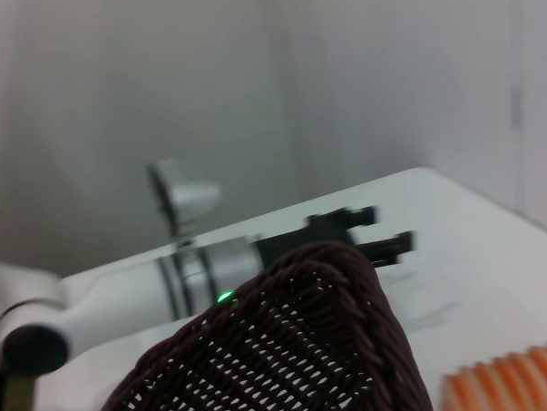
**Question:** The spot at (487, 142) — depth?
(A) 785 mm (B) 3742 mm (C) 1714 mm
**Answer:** (A) 785 mm

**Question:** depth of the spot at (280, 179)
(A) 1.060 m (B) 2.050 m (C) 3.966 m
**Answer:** (A) 1.060 m

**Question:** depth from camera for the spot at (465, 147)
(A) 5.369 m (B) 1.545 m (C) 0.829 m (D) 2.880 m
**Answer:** (C) 0.829 m

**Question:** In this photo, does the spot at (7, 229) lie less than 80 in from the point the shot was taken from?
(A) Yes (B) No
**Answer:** (A) Yes

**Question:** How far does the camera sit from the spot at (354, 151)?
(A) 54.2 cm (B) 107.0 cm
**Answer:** (B) 107.0 cm

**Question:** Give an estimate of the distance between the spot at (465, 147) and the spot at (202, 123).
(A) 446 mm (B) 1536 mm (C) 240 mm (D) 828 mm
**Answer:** (A) 446 mm

